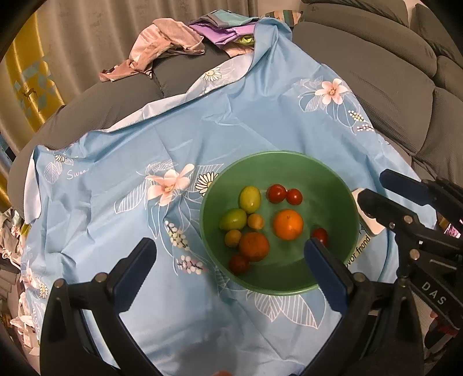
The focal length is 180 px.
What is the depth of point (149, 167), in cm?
37.9
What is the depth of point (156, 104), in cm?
46.9
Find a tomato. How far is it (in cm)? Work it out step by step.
Pixel: (277, 192)
Opposite edges: (266, 193), (286, 193)
Span in the image = 286 - 266 = 20 px
Physical span: about 3.3 cm
Depth = focal length * physical span / span in the image = 180 * 3.3 / 20 = 29.7 cm
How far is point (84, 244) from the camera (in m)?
0.261
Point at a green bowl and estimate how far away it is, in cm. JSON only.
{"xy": [328, 206], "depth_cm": 25.1}
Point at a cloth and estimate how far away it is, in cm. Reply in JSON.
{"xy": [132, 182], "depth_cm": 35.8}
